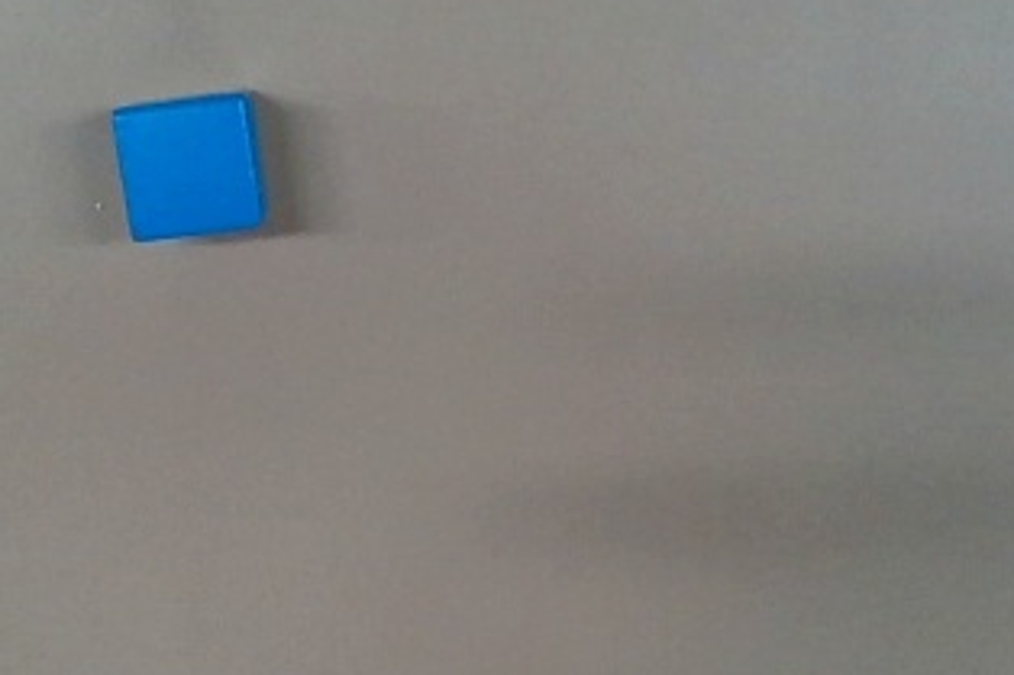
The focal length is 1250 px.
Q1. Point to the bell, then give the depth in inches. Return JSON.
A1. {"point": null, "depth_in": null}

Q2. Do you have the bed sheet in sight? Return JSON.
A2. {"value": false}

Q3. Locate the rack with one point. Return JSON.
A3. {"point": null}

Q4. Can I get the width of the blue cube, in inches? Return JSON.
A4. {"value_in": 2.1}

